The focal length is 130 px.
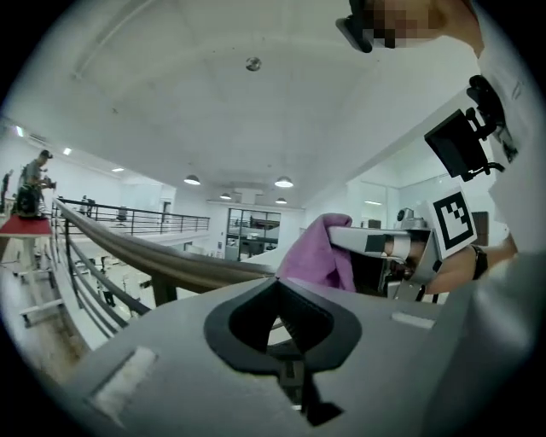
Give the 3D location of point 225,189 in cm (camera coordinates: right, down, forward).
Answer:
(-276.0, -149.5, 721.2)

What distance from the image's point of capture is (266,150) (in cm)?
384.2

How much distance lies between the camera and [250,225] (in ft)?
24.549

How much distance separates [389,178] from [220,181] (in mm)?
7092

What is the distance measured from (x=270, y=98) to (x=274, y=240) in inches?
259.90

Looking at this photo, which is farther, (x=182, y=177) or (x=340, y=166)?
(x=182, y=177)

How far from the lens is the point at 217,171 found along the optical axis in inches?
210.94

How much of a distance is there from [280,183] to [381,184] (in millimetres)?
2682

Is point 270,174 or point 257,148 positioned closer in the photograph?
point 257,148

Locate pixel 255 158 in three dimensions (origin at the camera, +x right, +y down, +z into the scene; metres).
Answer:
(-0.608, -2.014, 4.293)

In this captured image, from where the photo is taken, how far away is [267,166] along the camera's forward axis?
187.50 inches

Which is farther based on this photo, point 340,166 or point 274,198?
point 274,198

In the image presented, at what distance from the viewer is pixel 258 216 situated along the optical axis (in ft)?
24.655

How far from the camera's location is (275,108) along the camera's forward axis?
2.331m

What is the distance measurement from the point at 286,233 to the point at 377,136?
6.196 meters

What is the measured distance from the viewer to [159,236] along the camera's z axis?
3637 millimetres

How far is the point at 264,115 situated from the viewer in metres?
2.547
